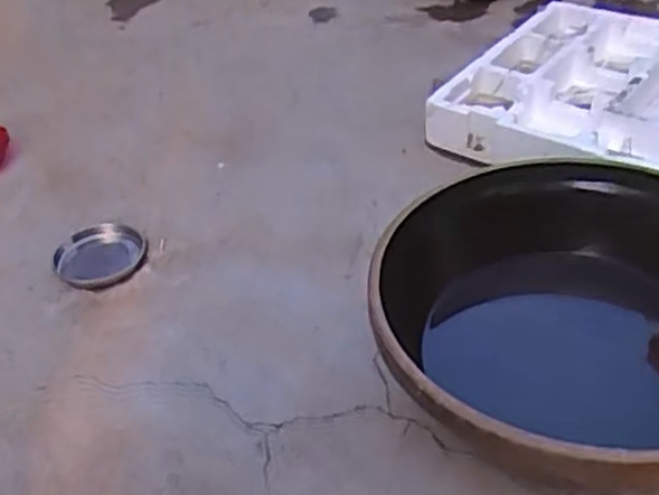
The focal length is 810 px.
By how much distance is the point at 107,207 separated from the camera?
1372mm

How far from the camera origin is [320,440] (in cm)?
93.7

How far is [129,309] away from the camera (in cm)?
111.5

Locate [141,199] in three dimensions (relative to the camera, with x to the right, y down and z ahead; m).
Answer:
(-0.326, -0.082, 1.397)

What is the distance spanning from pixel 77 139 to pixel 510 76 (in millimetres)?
820

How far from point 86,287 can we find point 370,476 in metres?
0.533

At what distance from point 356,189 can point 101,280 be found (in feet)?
1.484

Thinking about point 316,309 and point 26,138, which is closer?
point 316,309

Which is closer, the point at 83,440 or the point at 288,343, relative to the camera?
the point at 83,440

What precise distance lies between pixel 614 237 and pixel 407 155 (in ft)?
1.520

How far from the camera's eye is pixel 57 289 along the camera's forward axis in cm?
120.7

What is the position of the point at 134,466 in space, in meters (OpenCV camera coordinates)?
(-0.219, 0.246, 0.908)

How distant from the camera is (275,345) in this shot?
105.7 cm

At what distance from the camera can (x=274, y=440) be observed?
3.080 ft

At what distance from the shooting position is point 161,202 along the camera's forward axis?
139.9cm

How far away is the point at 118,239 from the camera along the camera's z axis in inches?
49.33

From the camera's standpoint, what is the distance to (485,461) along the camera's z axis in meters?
0.888

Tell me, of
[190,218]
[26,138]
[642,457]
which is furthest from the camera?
[26,138]

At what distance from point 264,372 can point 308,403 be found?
0.082m

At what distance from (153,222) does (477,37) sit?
0.890 metres

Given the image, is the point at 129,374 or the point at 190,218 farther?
the point at 190,218

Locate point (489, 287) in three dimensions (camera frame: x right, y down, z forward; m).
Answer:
(0.220, 0.055, 1.123)

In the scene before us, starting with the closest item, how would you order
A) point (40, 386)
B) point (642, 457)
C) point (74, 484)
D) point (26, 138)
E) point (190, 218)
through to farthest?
point (642, 457)
point (74, 484)
point (40, 386)
point (190, 218)
point (26, 138)
